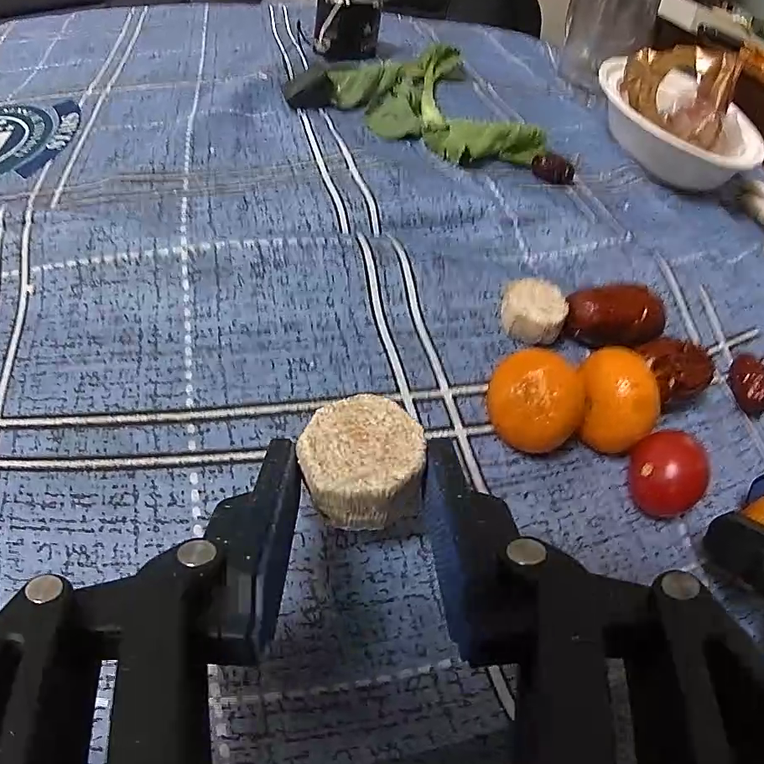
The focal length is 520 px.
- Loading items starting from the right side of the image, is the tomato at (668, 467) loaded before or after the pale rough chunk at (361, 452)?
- before
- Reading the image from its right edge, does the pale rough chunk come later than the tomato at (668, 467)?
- yes
